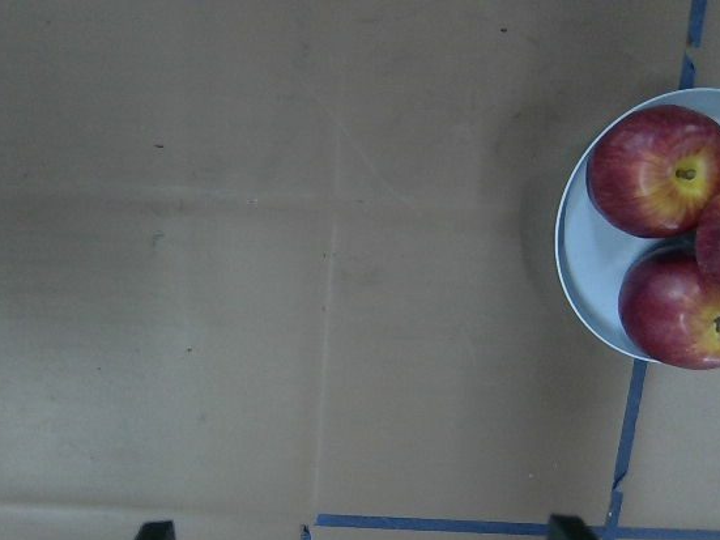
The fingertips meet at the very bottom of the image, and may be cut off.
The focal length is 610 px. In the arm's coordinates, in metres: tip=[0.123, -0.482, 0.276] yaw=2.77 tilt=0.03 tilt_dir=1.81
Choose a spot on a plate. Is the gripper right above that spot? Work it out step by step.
Plate: pixel (595, 254)
Where the gripper would land: (323, 342)
Error right in the image ≈ 0.189 m
Error up in the image ≈ 0.058 m
Image right, in the arm's axes = (cos(yaw), sin(yaw)) = (cos(2.77), sin(2.77)) = (-0.932, 0.363)
Image up, in the arm's axes = (-sin(yaw), cos(yaw)) = (-0.363, -0.932)
Move = error right · image right + error up · image up = 0.189 · (-0.932, 0.363) + 0.058 · (-0.363, -0.932) = (-0.197, 0.015) m
Target = tip + move = (0.123, -0.482) + (-0.197, 0.015) = (-0.074, -0.467) m
Length of the move = √((-0.197)² + 0.015²) = 0.198 m
Lined up (within 0.02 m)? 0.198 ≥ 0.02, so no
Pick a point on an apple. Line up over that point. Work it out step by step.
Apple: pixel (656, 169)
Where the gripper would land: (323, 342)
Error right in the image ≈ 0.189 m
Error up in the image ≈ 0.109 m
Image right, in the arm's axes = (cos(yaw), sin(yaw)) = (cos(2.77), sin(2.77)) = (-0.932, 0.363)
Image up, in the arm's axes = (-sin(yaw), cos(yaw)) = (-0.363, -0.932)
Move = error right · image right + error up · image up = 0.189 · (-0.932, 0.363) + 0.109 · (-0.363, -0.932) = (-0.216, -0.033) m
Target = tip + move = (0.123, -0.482) + (-0.216, -0.033) = (-0.093, -0.515) m
Length of the move = √((-0.216)² + (-0.033)²) = 0.219 m
Lined up before moving (within 0.02 m)? 0.219 ≥ 0.02, so no
